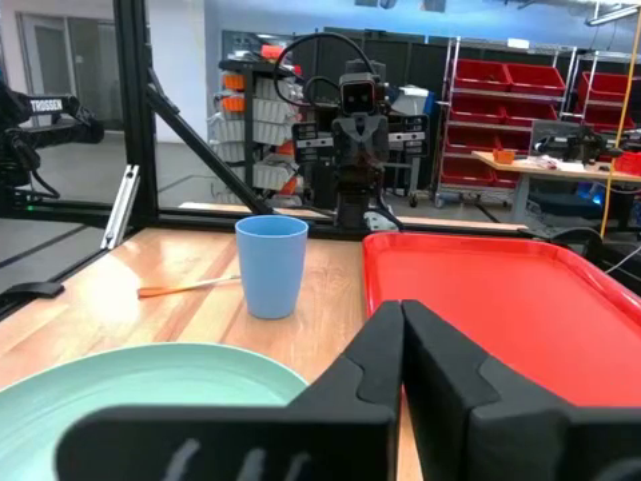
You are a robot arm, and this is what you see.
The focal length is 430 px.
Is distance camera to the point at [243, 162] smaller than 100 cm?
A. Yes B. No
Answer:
B
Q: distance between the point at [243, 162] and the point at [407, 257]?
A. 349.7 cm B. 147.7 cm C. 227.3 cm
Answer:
C
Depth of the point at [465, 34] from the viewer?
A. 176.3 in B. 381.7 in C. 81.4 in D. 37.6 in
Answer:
A
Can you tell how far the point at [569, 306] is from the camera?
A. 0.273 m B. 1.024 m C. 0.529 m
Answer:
C
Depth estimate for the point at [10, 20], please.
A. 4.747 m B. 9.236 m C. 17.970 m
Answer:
A
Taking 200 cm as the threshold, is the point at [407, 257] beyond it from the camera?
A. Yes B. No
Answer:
B
